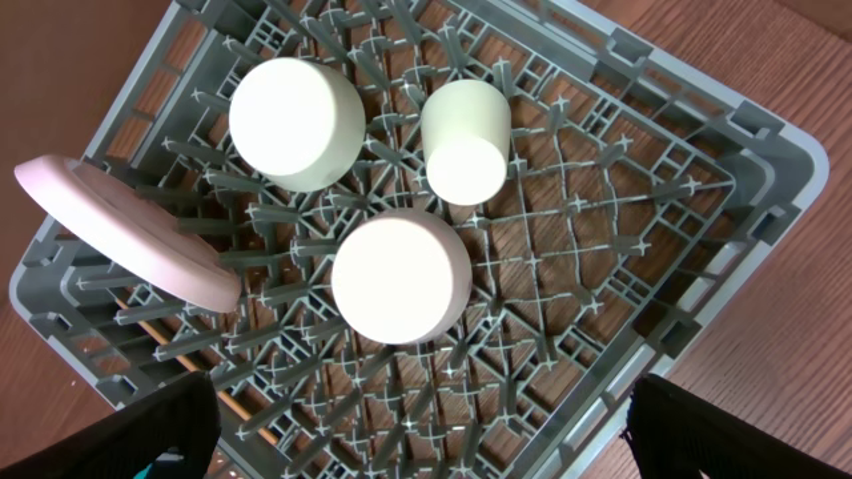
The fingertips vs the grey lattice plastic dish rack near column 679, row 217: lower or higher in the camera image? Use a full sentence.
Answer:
In the camera image, the fingertips appear lower than the grey lattice plastic dish rack near column 679, row 217.
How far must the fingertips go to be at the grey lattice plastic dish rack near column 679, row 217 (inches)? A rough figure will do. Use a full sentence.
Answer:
From the fingertips, the distance to the grey lattice plastic dish rack near column 679, row 217 comes to 14 in.
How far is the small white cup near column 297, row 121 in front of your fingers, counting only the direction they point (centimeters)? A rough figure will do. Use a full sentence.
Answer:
Counting only the direction the gripper points, the small white cup near column 297, row 121 is ahead of the jaw tips by 29 cm.
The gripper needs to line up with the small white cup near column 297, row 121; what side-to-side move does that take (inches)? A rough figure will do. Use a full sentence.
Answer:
Laterally, the small white cup near column 297, row 121 lies away from the gripper tips by 4 in to the left.
